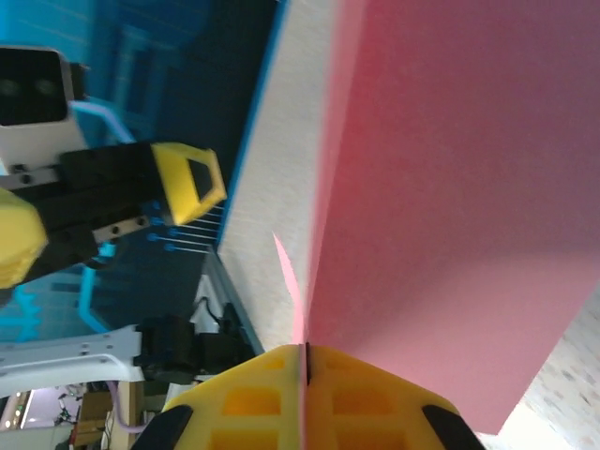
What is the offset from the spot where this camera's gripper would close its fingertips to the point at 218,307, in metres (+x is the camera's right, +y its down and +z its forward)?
(-0.160, 0.116, 0.615)

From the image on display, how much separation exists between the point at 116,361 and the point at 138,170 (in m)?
0.313

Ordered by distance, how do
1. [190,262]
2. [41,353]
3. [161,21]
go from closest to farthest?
[41,353], [161,21], [190,262]

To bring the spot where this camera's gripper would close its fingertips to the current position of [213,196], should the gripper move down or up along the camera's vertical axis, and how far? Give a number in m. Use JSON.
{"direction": "up", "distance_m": 0.055}

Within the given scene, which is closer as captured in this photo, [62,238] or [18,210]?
[18,210]

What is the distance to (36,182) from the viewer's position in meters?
0.218

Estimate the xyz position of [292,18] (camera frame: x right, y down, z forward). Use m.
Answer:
(-0.014, -0.350, 0.606)

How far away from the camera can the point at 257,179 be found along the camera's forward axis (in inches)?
25.13

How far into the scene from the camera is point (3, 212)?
0.466 ft

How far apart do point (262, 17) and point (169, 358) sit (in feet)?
2.060

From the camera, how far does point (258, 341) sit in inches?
21.05

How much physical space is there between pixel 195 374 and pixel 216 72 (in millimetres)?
546

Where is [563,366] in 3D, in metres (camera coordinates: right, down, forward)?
(0.139, 0.073, 0.192)

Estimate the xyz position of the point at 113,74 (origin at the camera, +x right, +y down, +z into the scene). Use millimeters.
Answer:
(-335, -276, 649)

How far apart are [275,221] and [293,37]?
0.989 feet

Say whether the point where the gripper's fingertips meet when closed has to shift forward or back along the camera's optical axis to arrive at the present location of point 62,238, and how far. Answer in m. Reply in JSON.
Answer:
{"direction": "forward", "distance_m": 0.127}

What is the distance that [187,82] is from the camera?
0.699 meters

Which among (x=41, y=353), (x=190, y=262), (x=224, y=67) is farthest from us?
(x=190, y=262)

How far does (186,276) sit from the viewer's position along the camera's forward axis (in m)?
0.847

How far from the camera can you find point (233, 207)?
0.728 m

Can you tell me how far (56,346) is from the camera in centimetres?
45.4

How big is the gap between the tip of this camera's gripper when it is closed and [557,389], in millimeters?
176

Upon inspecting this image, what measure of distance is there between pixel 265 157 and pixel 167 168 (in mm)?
384

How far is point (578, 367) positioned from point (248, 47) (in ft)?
2.370

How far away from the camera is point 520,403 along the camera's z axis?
0.208 m

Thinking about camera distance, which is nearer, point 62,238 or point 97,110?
point 62,238

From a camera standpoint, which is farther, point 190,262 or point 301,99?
point 190,262
